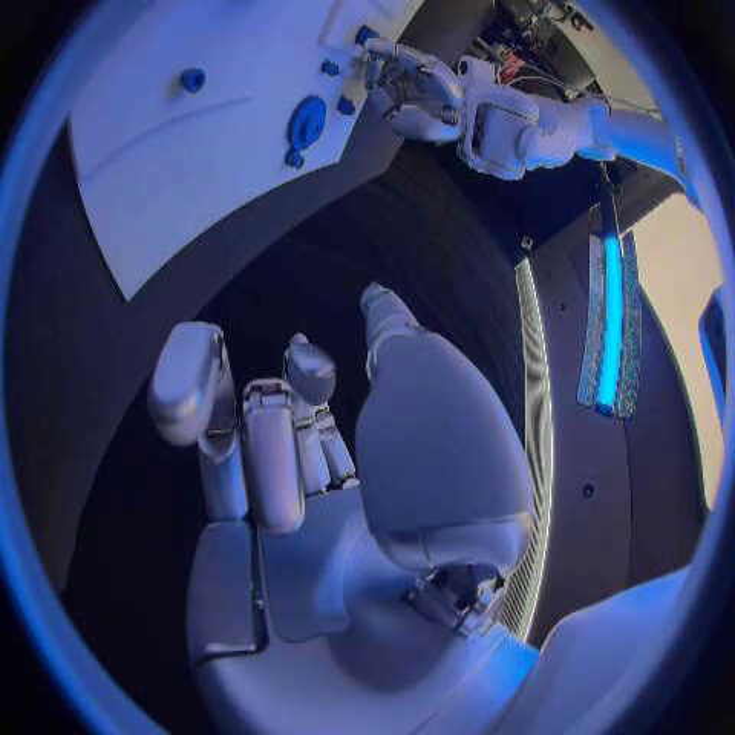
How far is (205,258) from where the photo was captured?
8.10 inches

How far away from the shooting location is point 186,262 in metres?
0.175

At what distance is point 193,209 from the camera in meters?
0.139

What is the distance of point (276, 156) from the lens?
0.195m

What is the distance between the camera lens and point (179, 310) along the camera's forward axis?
0.208 metres

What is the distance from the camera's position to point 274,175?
219 millimetres

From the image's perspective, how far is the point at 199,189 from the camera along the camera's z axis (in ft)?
0.428

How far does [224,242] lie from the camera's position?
0.733 ft

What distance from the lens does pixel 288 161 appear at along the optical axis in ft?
0.694
